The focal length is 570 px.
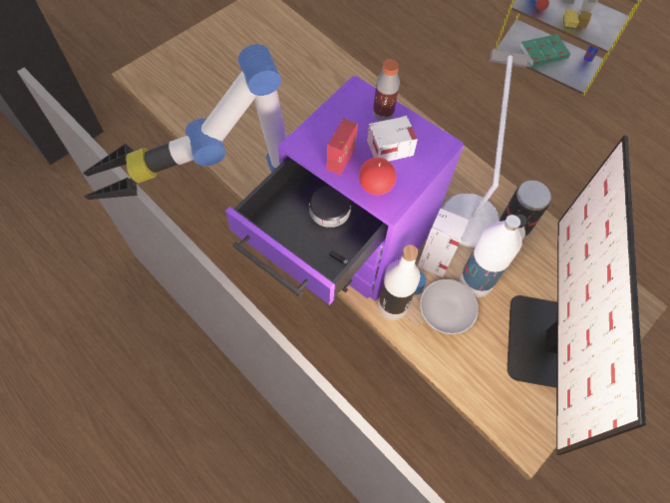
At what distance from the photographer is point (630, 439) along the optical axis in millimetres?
2206

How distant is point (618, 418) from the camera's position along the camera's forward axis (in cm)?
93.3

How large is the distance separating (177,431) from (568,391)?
1527 millimetres

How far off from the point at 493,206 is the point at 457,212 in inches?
4.05

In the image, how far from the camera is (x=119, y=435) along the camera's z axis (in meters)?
2.169

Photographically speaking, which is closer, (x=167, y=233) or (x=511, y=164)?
(x=167, y=233)

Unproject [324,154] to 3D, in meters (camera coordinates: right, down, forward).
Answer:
(-0.021, -0.196, 1.155)

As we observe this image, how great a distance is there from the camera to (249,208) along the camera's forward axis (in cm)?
116.0

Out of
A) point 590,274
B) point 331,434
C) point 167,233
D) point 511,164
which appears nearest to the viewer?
point 590,274

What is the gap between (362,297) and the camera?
143.2 centimetres

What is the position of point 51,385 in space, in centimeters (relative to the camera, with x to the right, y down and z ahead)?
(-108.8, 51.5, 224.5)

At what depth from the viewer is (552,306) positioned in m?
1.424

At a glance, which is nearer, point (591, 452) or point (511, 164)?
point (591, 452)

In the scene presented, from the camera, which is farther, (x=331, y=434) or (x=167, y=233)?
(x=331, y=434)

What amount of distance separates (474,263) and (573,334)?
0.269 meters

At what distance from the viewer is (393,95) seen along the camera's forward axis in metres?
1.129

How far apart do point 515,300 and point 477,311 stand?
126 millimetres

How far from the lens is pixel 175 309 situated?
2397mm

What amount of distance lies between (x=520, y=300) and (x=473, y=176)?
389 millimetres

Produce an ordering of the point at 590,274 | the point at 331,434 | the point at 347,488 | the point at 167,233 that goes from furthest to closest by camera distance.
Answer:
1. the point at 347,488
2. the point at 331,434
3. the point at 167,233
4. the point at 590,274

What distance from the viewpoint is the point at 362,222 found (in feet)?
3.907

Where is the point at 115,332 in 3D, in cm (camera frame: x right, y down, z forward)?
(-88.4, 32.7, 234.6)

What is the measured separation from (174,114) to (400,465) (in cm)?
114.7
